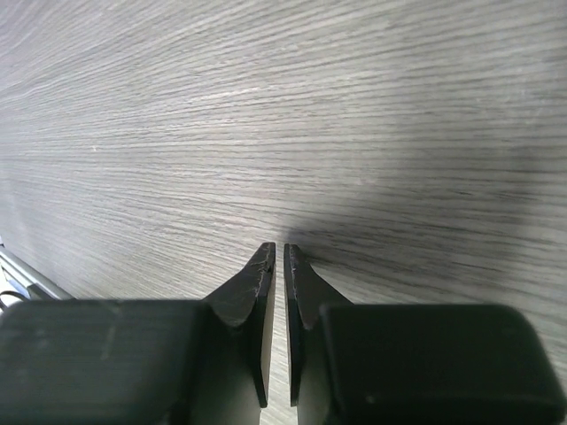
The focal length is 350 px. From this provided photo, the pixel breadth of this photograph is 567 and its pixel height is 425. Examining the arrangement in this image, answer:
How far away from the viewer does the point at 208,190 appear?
17.8 centimetres

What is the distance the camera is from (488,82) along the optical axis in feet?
0.291

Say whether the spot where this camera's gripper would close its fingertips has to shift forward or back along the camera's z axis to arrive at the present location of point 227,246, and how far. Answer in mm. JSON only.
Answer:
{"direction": "forward", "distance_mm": 32}

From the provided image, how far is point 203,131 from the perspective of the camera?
16.7 cm

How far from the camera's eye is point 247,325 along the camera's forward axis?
6.8 cm

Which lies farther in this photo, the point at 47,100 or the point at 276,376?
the point at 47,100

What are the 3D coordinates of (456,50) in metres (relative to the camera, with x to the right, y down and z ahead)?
(0.046, -0.043, 0.091)

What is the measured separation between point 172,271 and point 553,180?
0.205 meters

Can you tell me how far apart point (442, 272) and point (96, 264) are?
30.9 centimetres

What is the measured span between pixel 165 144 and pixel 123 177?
6.2cm

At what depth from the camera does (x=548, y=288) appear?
9.4 cm

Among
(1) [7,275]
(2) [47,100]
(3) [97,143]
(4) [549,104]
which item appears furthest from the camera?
(1) [7,275]

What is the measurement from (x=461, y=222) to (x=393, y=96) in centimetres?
4.3

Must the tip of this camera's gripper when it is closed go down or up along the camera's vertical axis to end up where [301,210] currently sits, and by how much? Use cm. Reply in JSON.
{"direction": "up", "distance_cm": 1.9}

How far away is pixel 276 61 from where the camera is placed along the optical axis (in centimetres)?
12.8

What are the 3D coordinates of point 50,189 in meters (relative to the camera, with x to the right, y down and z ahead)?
(-0.233, -0.022, 0.341)

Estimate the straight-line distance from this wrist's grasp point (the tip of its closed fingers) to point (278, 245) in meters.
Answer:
0.008

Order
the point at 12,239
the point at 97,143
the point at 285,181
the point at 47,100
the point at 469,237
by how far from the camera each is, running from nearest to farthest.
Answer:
the point at 469,237, the point at 285,181, the point at 97,143, the point at 47,100, the point at 12,239

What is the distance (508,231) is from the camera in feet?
0.315

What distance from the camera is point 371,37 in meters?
0.104

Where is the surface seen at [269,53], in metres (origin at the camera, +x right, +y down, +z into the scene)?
(-0.006, -0.059, 0.129)

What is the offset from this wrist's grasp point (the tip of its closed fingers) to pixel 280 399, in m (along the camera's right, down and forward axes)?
(0.000, 0.086, 0.042)

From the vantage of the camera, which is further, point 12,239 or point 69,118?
point 12,239

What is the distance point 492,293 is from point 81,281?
1.265 feet

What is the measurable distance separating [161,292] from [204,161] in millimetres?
121

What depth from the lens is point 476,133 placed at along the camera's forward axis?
3.70 inches
